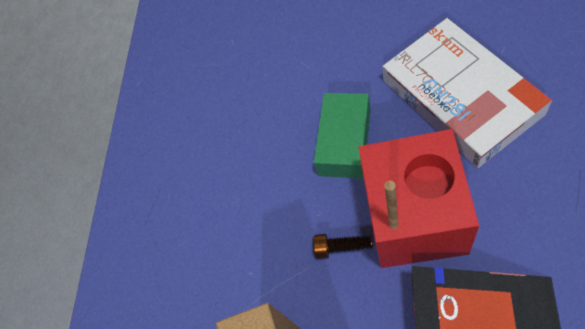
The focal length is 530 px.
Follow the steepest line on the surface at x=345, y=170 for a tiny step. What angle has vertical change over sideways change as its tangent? About 90°.
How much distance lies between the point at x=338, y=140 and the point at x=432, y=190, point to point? About 8.9 cm.
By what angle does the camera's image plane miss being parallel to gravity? About 62°.
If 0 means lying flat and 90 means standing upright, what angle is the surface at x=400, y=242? About 89°.
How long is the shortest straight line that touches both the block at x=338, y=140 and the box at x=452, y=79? About 2.7 cm.
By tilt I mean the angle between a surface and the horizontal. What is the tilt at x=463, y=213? About 0°.
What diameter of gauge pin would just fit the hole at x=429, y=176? About 3.2 cm.
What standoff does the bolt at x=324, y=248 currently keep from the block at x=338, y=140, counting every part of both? About 5.0 cm.
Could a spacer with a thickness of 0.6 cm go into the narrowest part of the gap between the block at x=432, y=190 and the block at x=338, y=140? No.
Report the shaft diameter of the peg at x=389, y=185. About 0.6 cm.
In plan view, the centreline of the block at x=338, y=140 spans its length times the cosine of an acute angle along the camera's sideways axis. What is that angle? About 81°.
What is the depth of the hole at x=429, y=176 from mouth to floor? About 1.9 cm.
